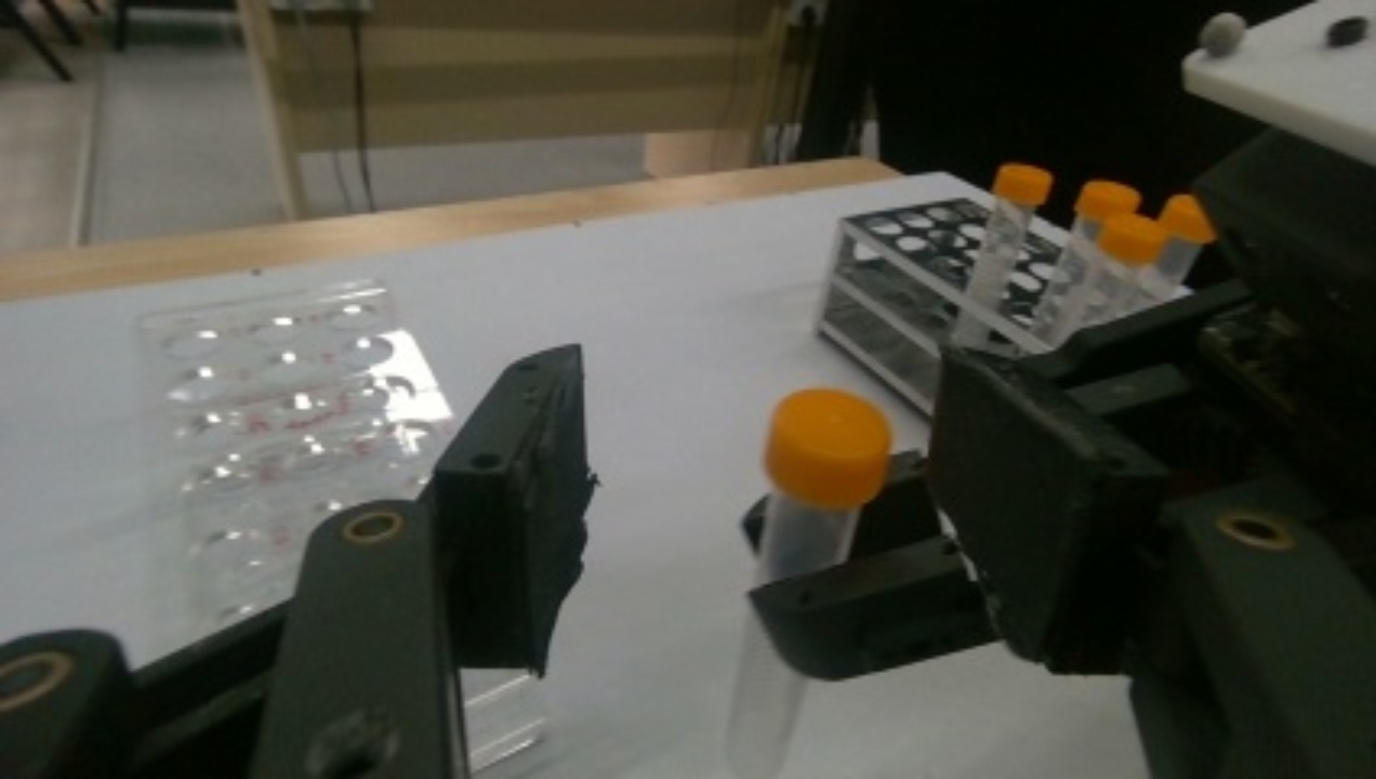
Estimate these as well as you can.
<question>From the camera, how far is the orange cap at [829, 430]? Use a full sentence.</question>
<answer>Seen from the camera, the orange cap at [829, 430] lies at a depth of 11.9 cm.</answer>
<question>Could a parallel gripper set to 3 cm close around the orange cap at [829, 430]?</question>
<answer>yes</answer>
